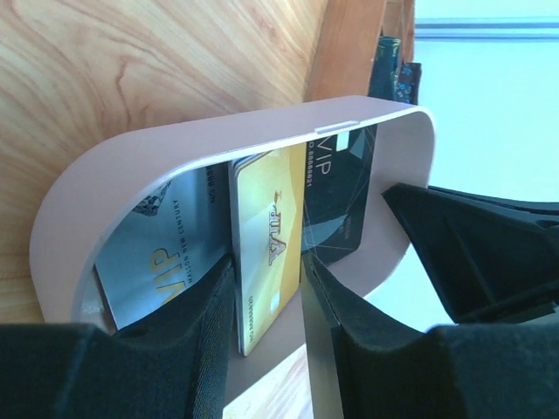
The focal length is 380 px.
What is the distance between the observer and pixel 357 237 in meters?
0.228

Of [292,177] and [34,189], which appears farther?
[292,177]

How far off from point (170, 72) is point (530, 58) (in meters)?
0.738

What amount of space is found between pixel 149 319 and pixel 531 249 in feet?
0.583

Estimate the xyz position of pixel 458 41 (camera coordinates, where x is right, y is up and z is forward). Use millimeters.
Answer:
(336, 315, 708)

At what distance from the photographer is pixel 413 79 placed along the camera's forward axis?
18.68 inches

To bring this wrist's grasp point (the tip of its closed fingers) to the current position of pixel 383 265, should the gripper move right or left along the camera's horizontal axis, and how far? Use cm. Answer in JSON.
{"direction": "right", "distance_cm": 6.4}

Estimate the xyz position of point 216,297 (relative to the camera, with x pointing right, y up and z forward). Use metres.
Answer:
(-0.017, -0.023, 0.099)

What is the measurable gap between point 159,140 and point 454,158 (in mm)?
696

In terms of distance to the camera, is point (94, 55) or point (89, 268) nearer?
point (89, 268)

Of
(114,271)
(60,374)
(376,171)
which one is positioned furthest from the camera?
(376,171)

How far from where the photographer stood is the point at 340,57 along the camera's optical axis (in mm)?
313

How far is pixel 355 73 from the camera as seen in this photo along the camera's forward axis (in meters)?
0.304

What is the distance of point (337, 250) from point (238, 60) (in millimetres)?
119

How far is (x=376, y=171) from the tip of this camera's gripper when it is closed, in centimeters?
10.1

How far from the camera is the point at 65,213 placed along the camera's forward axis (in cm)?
9.2

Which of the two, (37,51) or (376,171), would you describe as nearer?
(37,51)

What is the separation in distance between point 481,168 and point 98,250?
730 millimetres

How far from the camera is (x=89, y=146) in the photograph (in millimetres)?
124

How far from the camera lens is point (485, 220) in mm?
190

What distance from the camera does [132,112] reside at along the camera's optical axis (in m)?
0.140

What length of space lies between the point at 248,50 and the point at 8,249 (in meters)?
0.161

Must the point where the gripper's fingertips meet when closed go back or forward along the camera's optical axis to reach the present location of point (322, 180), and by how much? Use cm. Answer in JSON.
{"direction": "forward", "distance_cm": 3.3}

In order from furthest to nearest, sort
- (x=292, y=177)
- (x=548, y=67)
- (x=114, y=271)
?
1. (x=548, y=67)
2. (x=292, y=177)
3. (x=114, y=271)

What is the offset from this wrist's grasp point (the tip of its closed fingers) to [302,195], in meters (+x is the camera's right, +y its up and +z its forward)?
(0.013, 0.026, 0.022)

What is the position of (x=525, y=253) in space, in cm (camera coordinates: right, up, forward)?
(11.9, -2.1, 18.2)

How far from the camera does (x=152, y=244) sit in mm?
126
